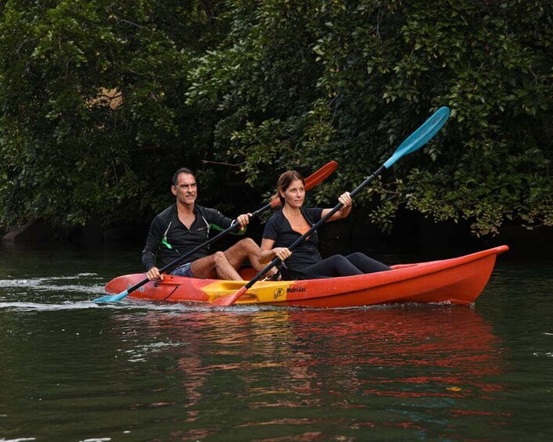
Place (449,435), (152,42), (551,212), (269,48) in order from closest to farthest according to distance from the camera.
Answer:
(449,435), (551,212), (269,48), (152,42)

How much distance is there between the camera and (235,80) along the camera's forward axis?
88.0 ft

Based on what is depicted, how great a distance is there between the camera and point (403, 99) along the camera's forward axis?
23655mm

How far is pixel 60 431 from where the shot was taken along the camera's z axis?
7451 millimetres

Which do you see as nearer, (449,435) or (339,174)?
(449,435)

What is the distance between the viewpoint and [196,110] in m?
31.3

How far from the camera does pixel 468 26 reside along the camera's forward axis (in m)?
21.5

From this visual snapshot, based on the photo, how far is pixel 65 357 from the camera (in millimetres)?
10864

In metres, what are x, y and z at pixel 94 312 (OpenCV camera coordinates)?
(-1.63, 0.82, 15.41)

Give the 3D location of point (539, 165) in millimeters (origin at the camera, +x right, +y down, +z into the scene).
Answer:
(3359, -711, 22009)

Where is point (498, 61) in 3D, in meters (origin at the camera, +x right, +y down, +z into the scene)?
(2.66, -1.91, 20.59)

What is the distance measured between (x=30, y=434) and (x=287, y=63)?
18.3 meters

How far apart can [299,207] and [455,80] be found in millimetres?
5892

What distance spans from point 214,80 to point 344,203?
11.8 metres

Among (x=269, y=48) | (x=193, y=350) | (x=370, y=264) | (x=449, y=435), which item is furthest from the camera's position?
(x=269, y=48)

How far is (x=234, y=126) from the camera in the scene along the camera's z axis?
91.1 ft

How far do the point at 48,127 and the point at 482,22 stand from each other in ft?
38.0

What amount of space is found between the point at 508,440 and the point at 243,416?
1.35m

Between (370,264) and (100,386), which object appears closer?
(100,386)

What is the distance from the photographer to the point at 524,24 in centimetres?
2177

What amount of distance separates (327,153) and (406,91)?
3.72m

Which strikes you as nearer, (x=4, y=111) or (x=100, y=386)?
(x=100, y=386)

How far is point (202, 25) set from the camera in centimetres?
3403
